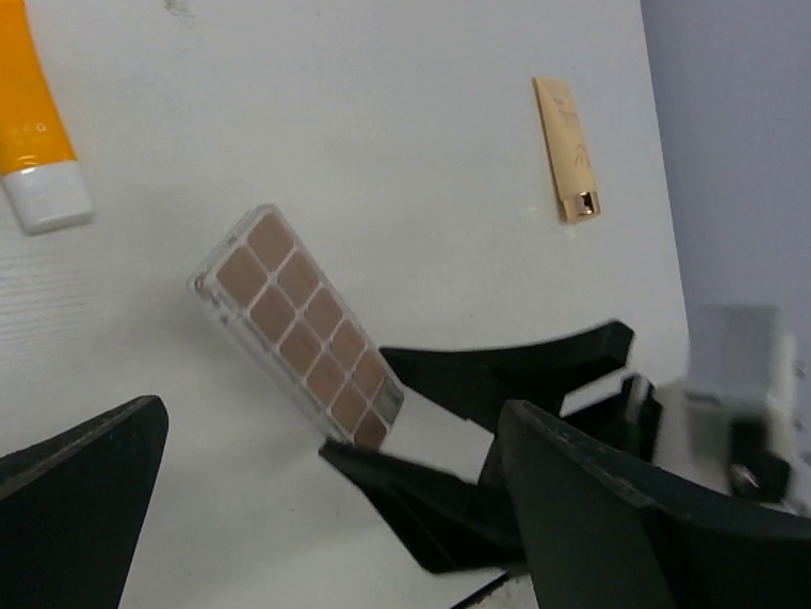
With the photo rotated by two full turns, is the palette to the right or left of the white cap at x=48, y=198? right
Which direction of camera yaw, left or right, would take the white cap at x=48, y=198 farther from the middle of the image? right
